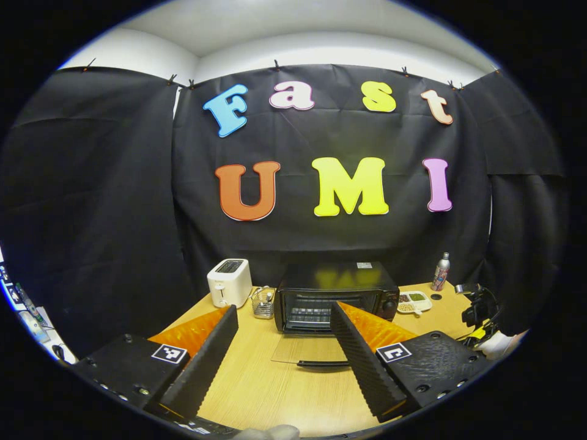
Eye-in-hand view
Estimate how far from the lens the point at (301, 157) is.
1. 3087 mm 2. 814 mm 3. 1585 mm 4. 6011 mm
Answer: 2. 814 mm
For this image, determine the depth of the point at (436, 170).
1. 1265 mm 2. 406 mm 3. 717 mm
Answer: 3. 717 mm
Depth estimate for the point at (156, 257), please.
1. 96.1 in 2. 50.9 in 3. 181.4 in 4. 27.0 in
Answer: 4. 27.0 in
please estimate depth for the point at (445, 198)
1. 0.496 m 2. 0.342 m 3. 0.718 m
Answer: 3. 0.718 m
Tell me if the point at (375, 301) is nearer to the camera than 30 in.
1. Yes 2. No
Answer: 1. Yes
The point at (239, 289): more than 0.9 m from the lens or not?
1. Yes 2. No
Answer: 2. No
